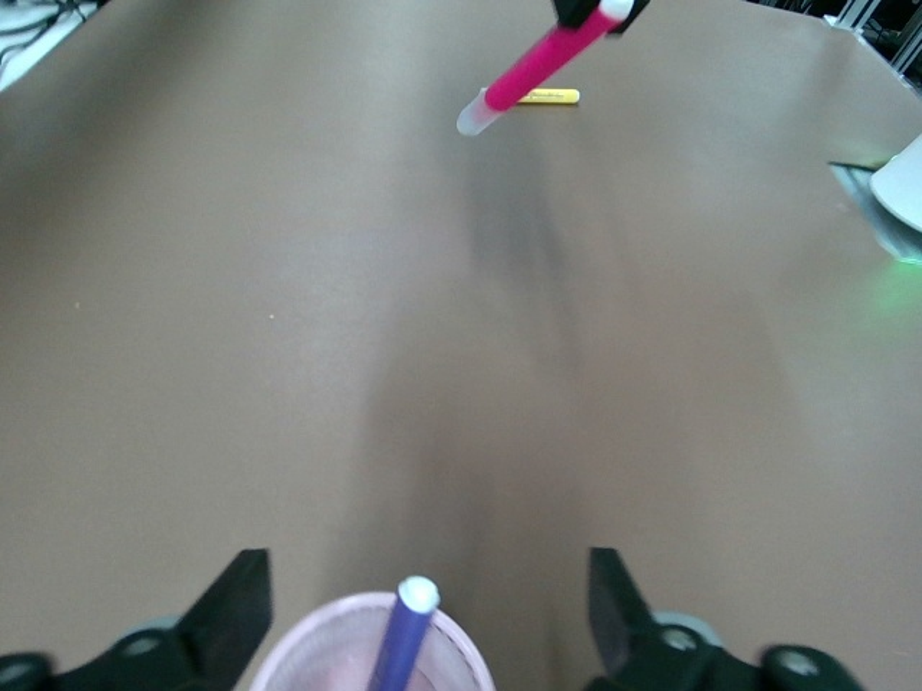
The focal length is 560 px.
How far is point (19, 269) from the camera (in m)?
0.407
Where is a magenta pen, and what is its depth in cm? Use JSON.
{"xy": [538, 69], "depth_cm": 31.3}
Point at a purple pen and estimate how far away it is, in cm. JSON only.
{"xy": [405, 639], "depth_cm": 17.4}
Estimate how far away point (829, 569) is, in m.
0.366
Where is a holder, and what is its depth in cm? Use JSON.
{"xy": [310, 655], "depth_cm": 22.2}
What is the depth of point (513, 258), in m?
0.508
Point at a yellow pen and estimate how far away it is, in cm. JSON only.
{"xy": [546, 97], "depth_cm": 70.1}
